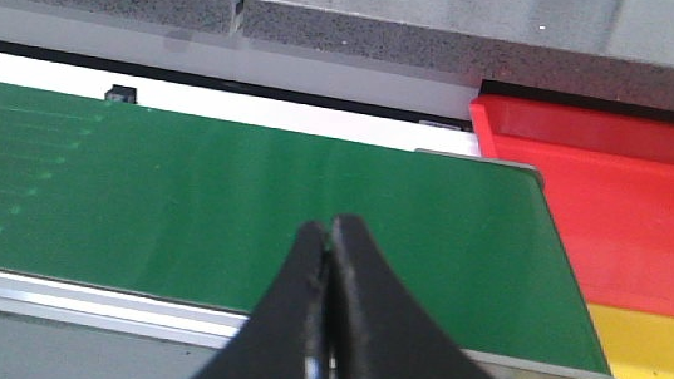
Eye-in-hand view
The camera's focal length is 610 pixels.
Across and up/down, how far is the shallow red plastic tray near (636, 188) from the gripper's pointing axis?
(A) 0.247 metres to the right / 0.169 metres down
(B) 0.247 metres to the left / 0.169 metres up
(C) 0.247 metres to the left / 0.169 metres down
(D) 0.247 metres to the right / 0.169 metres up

A

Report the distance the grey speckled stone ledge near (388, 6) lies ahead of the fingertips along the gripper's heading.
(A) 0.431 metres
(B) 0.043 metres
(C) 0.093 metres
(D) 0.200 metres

A

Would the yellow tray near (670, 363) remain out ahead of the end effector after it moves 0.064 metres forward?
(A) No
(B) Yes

B

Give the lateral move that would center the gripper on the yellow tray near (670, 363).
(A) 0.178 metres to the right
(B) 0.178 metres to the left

A

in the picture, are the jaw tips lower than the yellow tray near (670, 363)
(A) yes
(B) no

B

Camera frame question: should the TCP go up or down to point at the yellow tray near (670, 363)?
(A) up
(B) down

B

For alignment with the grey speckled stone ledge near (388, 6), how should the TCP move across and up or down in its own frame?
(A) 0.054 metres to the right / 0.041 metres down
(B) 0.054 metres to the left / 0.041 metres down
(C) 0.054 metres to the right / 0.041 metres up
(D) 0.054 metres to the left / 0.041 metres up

A

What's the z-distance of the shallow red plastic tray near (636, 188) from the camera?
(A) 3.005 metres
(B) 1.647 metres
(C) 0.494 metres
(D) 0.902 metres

C

